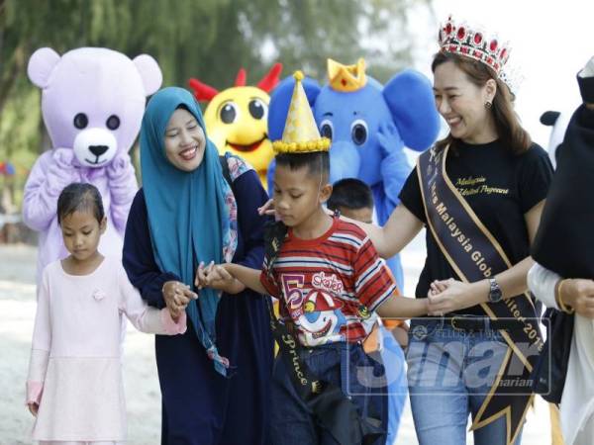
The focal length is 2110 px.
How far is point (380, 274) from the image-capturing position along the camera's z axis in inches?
286

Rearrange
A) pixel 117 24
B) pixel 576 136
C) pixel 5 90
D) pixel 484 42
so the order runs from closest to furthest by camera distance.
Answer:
pixel 576 136
pixel 484 42
pixel 117 24
pixel 5 90

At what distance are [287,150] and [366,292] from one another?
0.56 m

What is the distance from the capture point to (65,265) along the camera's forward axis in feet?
28.0

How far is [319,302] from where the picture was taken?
7285 millimetres

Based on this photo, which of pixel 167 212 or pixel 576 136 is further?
pixel 167 212

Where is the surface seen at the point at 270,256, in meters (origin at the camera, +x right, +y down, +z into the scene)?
(-0.09, 0.12, 7.52)

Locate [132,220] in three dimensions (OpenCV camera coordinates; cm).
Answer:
(-67, -1, 862)

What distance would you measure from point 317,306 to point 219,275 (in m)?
0.84

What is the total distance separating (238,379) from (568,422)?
2.50 metres

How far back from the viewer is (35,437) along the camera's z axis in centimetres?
823

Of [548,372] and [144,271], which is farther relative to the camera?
[144,271]

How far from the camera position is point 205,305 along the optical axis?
8.41 m

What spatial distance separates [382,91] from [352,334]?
20.9ft

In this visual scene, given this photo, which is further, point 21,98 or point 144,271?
point 21,98

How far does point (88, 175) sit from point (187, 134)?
5.36 m

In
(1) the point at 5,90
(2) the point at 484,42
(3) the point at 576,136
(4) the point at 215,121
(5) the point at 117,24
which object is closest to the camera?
(3) the point at 576,136

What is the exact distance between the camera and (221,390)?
857 centimetres

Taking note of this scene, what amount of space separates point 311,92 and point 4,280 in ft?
50.5

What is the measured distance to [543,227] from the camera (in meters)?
6.31

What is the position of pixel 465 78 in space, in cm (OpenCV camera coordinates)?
(58, -50, 731)

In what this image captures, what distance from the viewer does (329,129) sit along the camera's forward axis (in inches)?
524

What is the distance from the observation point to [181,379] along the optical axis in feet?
27.5
